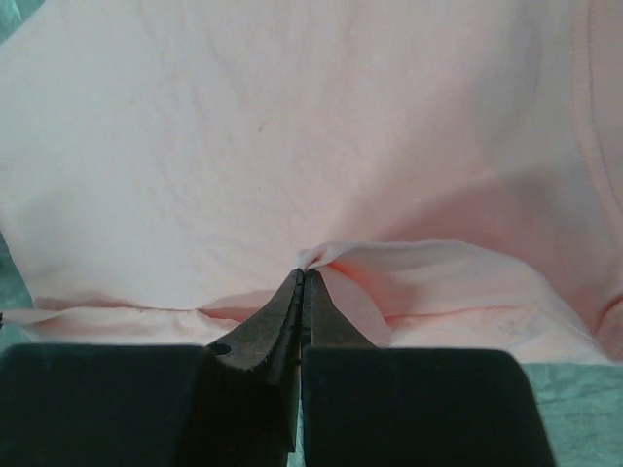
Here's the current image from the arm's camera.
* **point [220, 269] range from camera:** 13.5 in
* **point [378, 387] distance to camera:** 1.2 in
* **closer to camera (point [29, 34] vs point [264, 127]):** Point [264, 127]
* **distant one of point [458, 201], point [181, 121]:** Point [181, 121]
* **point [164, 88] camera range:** 12.3 in
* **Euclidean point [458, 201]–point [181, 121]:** 8.9 in
